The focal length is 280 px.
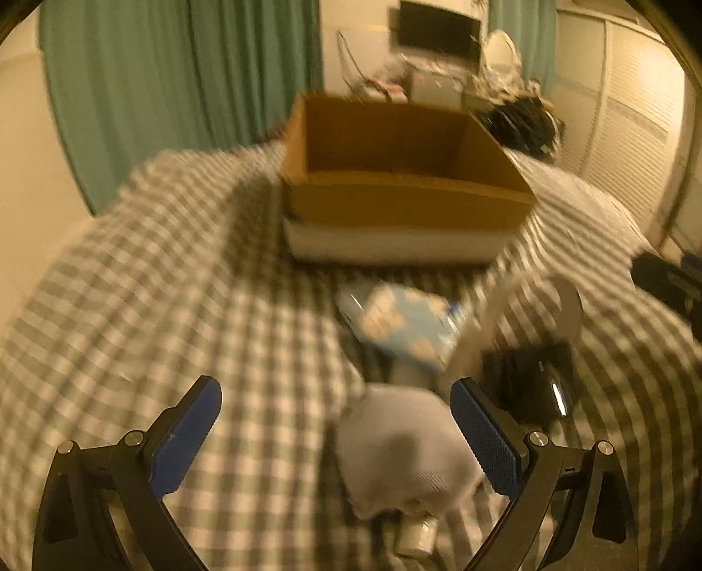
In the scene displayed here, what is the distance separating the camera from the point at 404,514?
4.29 inches

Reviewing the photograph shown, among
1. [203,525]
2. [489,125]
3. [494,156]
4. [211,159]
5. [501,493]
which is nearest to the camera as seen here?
[501,493]

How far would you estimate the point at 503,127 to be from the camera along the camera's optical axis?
1.094m

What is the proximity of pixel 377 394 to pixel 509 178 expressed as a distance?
216 millimetres

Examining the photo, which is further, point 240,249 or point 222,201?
point 222,201

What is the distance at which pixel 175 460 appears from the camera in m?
0.057

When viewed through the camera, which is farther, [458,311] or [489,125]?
[489,125]

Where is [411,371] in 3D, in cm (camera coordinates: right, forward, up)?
(4.1, 18.1, -5.7)

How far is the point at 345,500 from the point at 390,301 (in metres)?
0.135

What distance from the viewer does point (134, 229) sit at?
18.5 cm

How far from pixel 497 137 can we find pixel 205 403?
1.549m

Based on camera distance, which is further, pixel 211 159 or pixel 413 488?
pixel 211 159

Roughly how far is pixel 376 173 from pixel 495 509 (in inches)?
15.36

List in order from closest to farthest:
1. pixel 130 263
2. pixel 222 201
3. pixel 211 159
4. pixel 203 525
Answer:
pixel 203 525
pixel 130 263
pixel 222 201
pixel 211 159

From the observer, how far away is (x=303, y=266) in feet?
0.849

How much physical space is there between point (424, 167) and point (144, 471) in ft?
1.381

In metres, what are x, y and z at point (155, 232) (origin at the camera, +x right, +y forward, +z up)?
(-0.169, 0.201, 0.049)

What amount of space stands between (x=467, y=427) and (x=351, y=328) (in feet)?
0.411

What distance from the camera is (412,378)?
0.587 ft

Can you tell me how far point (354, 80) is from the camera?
1691 mm

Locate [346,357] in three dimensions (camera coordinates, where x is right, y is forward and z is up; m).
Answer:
(-0.003, 0.197, -0.051)

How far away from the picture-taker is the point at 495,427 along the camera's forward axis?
6.8cm

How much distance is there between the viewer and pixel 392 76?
159.8cm
